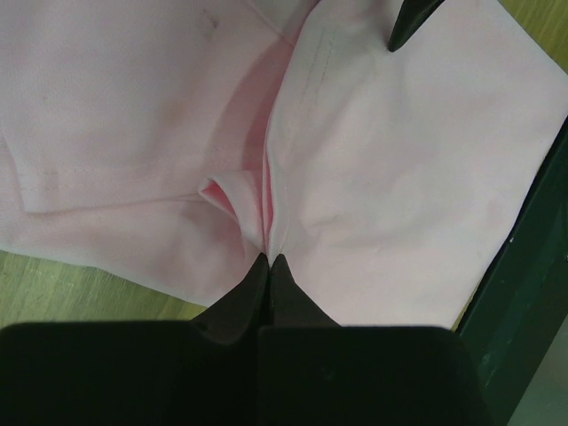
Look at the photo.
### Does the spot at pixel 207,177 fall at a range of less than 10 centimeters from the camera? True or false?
false

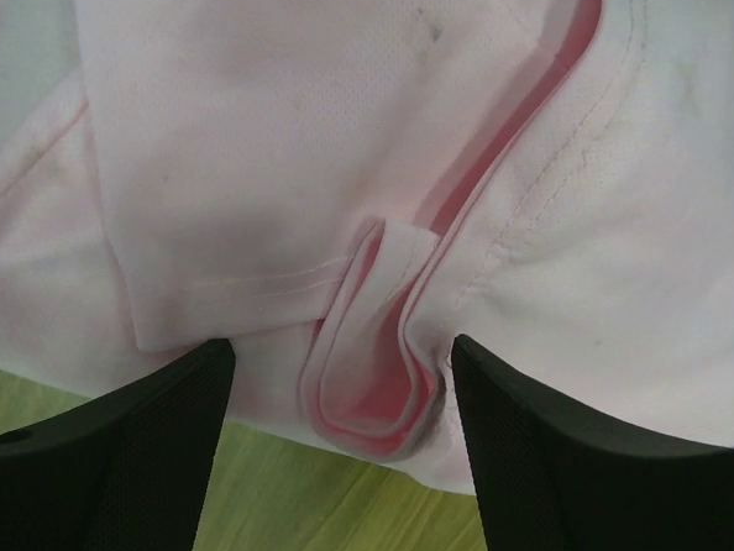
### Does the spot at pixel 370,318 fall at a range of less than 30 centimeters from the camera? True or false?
true

